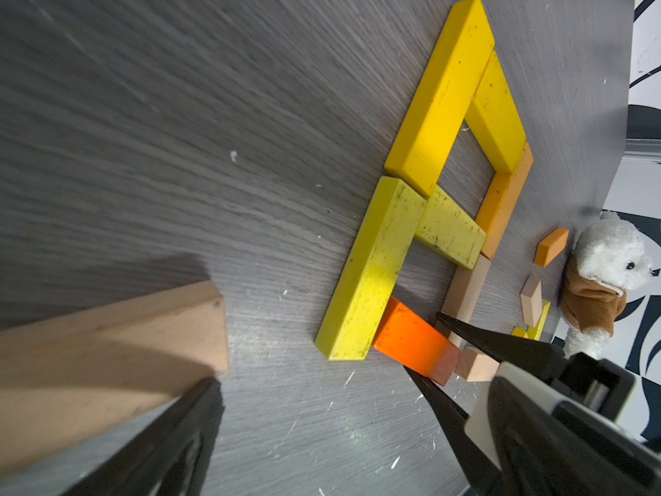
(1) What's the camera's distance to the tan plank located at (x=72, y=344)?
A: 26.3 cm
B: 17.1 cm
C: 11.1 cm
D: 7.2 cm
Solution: D: 7.2 cm
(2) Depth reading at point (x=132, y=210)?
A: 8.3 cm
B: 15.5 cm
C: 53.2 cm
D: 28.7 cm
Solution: A: 8.3 cm
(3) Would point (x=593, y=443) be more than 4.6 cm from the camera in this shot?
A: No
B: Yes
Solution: B: Yes
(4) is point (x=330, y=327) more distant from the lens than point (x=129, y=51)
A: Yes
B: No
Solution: A: Yes
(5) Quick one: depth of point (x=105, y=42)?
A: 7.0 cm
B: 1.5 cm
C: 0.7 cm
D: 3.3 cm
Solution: A: 7.0 cm
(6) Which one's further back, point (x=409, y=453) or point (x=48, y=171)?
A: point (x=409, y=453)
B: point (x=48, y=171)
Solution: A: point (x=409, y=453)
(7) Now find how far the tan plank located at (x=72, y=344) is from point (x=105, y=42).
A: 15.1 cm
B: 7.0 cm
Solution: B: 7.0 cm
